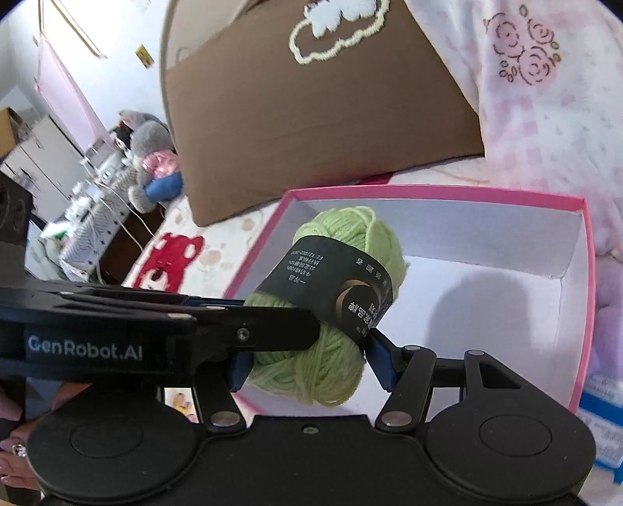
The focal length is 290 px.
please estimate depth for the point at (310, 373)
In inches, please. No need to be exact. 4 inches.
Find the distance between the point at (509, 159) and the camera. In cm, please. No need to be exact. 20 centimeters.
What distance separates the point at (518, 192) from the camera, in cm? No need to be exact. 16 centimeters.
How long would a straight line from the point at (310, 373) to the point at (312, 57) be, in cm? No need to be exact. 35 centimeters.
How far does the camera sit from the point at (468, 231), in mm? 215 millimeters.
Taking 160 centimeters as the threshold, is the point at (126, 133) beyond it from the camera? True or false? False.
